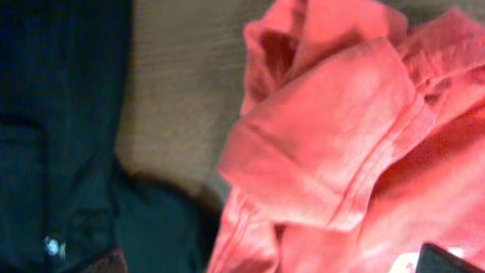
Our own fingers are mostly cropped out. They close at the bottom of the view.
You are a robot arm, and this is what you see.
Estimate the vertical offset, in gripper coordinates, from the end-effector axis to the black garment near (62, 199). Down: 9.2 cm.
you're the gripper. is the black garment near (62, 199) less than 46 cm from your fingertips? Yep.
